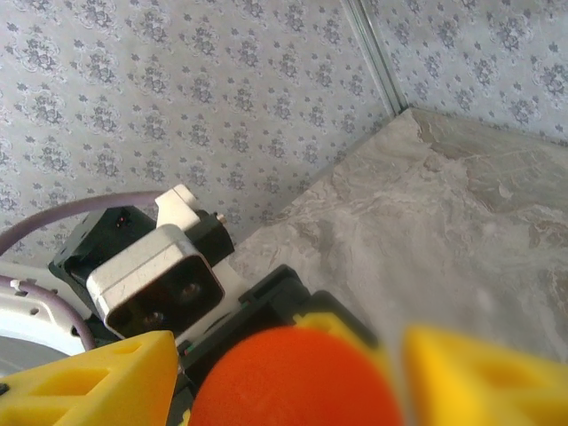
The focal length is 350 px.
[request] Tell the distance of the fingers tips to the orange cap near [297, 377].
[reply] About 14 millimeters
